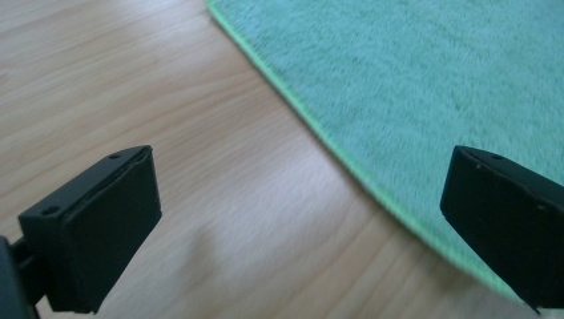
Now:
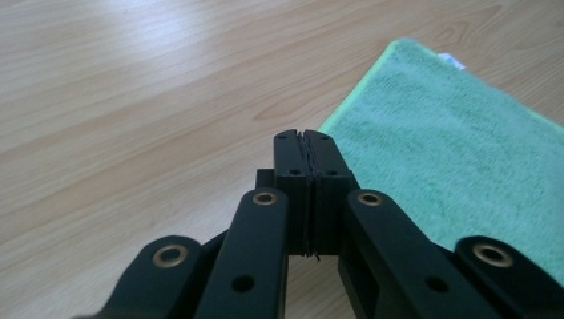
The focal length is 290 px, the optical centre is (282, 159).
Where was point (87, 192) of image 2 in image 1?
[101, 44]
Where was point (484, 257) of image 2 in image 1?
on the gripper
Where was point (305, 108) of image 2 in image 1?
out of view
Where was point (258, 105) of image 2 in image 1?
out of view
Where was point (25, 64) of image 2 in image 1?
out of view
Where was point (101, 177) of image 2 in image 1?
[112, 35]
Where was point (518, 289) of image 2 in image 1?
on the gripper
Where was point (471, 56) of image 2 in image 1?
out of view
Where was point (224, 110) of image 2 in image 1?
out of view
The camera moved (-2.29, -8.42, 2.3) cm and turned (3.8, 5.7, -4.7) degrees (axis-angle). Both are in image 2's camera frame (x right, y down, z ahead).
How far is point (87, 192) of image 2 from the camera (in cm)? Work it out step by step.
Match in image 1: (101, 44)
Lens distortion: small
Without the rotation = (101, 44) rotated by (-3.8, -5.7, 4.7) degrees = (74, 43)
Parallax in y = 43 - 192 = -149 px
Pixels from centre = 43 - 159 = -116 px
Depth = (focal length * move down - pixels from centre * move ahead) / parallax = (290 * (-8.42) - (-116) * 2.3) / (-149) = (-2441.8 - (-266.8)) / (-149) = -2175 / (-149) = 14.6 cm
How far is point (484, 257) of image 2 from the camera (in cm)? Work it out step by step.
Match in image 1: it moves with the camera, so can't triangulate
Depth by eye ~ 6.1 cm
